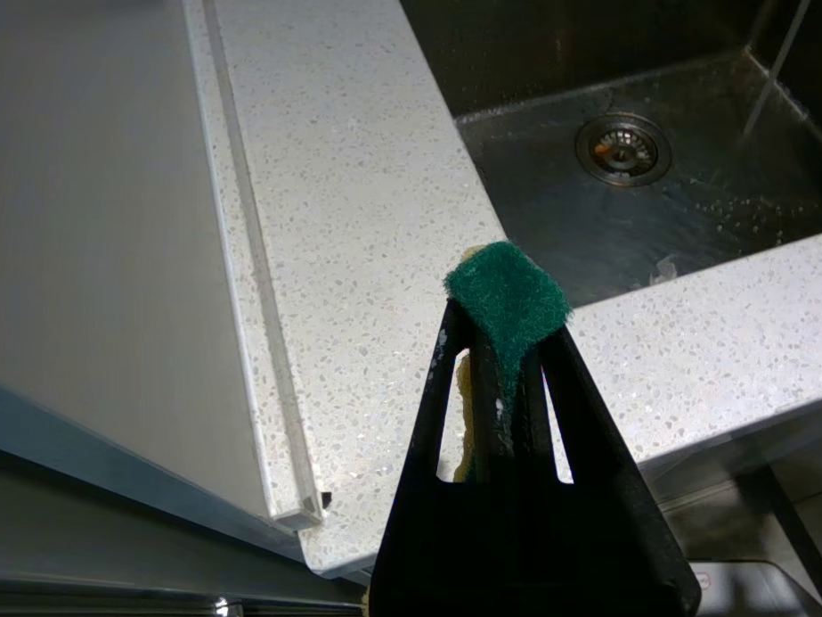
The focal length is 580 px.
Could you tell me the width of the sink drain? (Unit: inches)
Around 4.6 inches
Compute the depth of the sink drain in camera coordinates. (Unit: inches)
Around 28.7 inches
